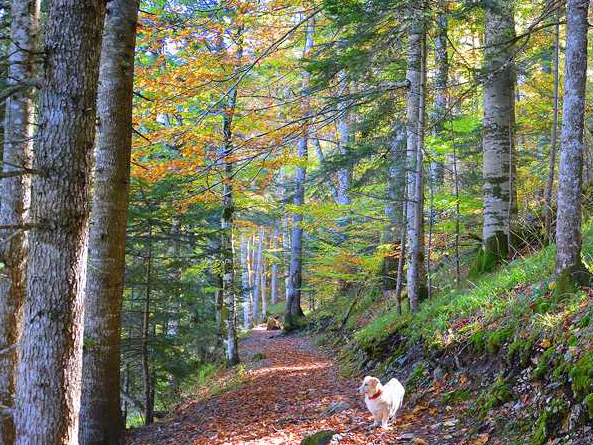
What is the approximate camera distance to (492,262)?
11.1 metres

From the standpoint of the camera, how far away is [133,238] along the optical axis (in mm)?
12018

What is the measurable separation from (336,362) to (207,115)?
23.4 ft

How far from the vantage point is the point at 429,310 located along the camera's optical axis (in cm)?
1032

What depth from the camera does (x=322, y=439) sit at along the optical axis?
6.92 metres

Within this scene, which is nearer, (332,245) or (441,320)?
(441,320)

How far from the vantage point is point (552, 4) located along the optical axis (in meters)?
8.00

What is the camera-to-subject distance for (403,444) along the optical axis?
6.68m

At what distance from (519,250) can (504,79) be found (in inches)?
142

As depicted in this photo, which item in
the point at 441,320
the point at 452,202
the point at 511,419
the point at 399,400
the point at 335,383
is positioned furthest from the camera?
the point at 452,202

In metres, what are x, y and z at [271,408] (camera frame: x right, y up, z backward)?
(-0.40, -3.11, -9.22)

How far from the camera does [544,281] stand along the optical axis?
750 centimetres

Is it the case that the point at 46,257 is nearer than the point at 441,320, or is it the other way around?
the point at 46,257

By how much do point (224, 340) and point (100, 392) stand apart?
727 cm

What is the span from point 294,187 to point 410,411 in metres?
11.8

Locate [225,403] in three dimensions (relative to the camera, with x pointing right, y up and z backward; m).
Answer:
(-1.25, -3.26, -10.04)

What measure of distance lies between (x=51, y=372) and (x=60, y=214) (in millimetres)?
1343

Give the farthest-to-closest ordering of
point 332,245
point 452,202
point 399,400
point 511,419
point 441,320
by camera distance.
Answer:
point 332,245, point 452,202, point 441,320, point 399,400, point 511,419

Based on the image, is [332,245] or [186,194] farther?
[332,245]

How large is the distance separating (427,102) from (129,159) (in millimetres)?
6527

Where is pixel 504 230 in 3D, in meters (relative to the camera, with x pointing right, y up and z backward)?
(4.49, -0.17, -11.49)

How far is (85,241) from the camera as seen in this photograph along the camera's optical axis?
511 centimetres

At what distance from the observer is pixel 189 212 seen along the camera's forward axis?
13.0 m
